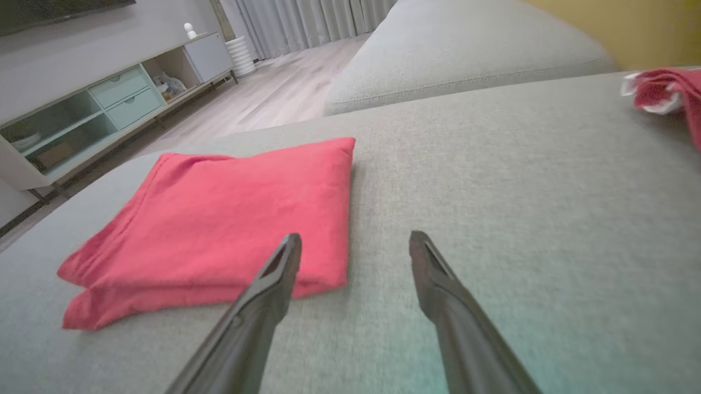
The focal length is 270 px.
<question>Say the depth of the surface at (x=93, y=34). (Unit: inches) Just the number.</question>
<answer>76.0</answer>
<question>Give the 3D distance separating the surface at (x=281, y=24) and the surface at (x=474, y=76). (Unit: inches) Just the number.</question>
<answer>143.0</answer>
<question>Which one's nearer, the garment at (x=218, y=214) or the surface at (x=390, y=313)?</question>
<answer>surface at (x=390, y=313)</answer>
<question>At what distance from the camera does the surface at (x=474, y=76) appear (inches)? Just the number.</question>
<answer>19.0</answer>
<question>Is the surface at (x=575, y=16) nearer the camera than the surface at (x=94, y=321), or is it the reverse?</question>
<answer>surface at (x=94, y=321)</answer>
